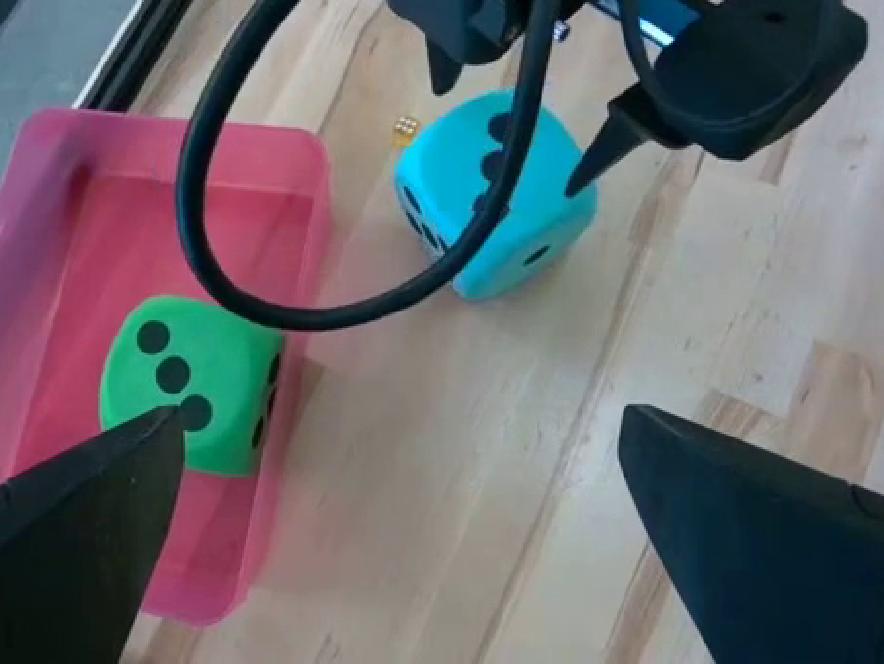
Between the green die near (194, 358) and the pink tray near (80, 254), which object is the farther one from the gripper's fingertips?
the pink tray
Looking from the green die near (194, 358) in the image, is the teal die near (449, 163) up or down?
up
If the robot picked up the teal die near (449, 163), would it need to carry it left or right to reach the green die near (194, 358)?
left
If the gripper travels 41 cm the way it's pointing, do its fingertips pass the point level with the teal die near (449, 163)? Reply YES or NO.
YES
